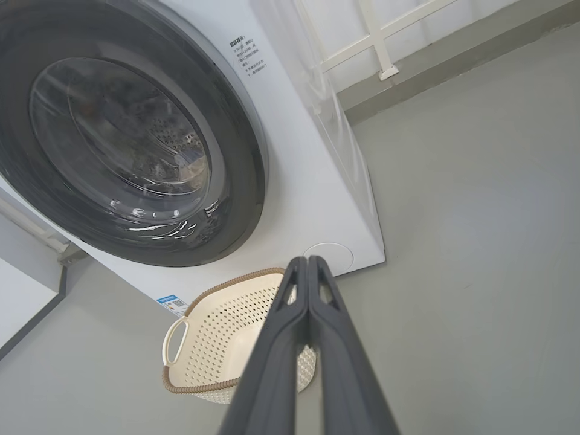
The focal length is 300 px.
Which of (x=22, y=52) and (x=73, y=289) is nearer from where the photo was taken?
(x=22, y=52)

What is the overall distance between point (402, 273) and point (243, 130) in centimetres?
39.8

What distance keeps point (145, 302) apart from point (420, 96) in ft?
4.028

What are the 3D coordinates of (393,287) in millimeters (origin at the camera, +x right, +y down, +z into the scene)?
(194, 131, 553)

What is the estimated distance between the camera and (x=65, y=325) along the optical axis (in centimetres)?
129.1

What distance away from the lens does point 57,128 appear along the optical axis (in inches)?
18.89

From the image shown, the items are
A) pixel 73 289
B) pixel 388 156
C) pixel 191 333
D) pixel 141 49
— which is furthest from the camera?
pixel 73 289

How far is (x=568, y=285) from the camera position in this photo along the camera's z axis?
39.8 centimetres

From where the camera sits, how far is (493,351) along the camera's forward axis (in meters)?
0.395

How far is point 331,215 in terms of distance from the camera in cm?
51.4

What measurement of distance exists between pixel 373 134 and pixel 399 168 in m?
0.272

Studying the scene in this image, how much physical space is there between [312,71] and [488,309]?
0.491 meters

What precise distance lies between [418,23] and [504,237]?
96.9 centimetres

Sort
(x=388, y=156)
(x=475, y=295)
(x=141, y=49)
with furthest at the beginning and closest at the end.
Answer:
(x=388, y=156) → (x=475, y=295) → (x=141, y=49)

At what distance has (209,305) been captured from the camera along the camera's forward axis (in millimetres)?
647

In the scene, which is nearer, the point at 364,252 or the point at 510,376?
the point at 510,376

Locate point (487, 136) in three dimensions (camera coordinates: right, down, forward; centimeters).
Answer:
(49.0, -20.0, 71.4)

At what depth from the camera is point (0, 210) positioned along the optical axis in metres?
1.641

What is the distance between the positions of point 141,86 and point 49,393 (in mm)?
1106

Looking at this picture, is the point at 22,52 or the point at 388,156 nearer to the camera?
the point at 22,52

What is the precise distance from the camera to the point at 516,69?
2.826 ft

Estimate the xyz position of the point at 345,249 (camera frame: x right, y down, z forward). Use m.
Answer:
(0.105, 0.061, 0.566)

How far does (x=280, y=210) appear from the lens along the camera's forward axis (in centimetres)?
51.7
